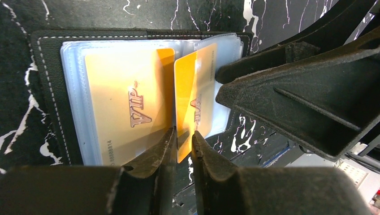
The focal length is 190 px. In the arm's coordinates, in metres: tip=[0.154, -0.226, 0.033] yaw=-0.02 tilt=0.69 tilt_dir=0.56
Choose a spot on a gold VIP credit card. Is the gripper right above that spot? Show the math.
Gold VIP credit card: pixel (125, 98)
Spot straight below the gripper: (183, 131)
Gap right in the image ≈ -0.038 m
Gap up in the image ≈ 0.036 m
Image right, in the arm's axes = (cos(yaw), sin(yaw)) = (cos(-0.02), sin(-0.02)) = (1.000, -0.020)
Image up, in the arm's axes = (-sin(yaw), cos(yaw)) = (0.020, 1.000)
Move = gap right · image right + gap up · image up = -0.038 · (1.000, -0.020) + 0.036 · (0.020, 1.000) = (-0.037, 0.037) m
Goal = tip + move = (0.154, -0.226) + (-0.037, 0.037) = (0.117, -0.189) m
Length of the move = √((-0.037)² + 0.037²) = 0.052 m
Lined up (within 0.02 m)? 0.052 ≥ 0.02, so no
